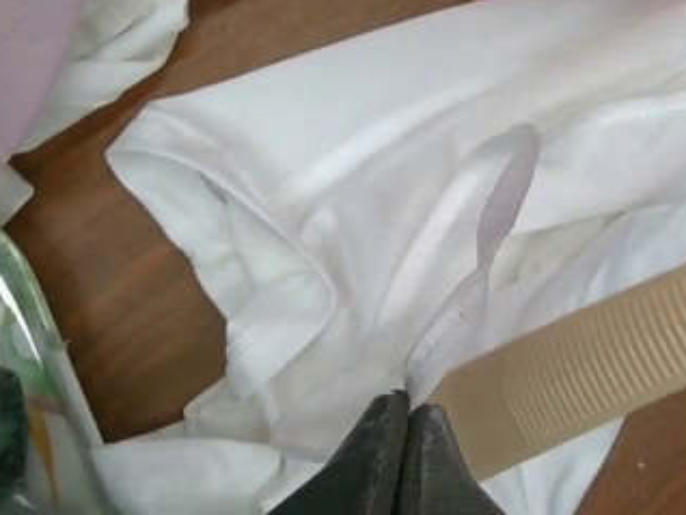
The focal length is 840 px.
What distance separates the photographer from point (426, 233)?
275mm

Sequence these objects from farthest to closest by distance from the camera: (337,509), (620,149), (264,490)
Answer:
(620,149) > (264,490) > (337,509)

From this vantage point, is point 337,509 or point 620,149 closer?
point 337,509

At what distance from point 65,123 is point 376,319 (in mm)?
112

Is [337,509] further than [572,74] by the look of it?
No

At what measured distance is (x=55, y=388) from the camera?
0.28 metres

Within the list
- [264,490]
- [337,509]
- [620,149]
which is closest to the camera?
[337,509]

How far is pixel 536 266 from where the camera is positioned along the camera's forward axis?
0.926 feet

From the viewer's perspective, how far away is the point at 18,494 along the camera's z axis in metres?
0.25

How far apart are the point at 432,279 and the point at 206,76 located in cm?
10.1

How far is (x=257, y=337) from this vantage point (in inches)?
10.14

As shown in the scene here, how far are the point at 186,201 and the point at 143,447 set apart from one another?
3.17 inches

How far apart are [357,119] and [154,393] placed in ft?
0.37

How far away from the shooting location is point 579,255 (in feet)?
0.92

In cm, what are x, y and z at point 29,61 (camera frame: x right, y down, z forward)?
(-8.1, -5.1, 23.3)

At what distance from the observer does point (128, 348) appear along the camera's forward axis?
288 millimetres

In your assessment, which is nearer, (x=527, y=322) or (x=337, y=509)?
(x=337, y=509)

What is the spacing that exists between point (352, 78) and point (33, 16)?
101mm

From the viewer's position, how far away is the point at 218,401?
0.899 feet

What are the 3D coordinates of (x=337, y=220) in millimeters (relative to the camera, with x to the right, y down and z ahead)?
(-1, -12, 278)

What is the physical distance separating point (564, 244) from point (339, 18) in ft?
0.36

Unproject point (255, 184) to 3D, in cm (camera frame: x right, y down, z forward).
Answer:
(-2.8, -2.4, 28.2)

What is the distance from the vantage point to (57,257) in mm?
286
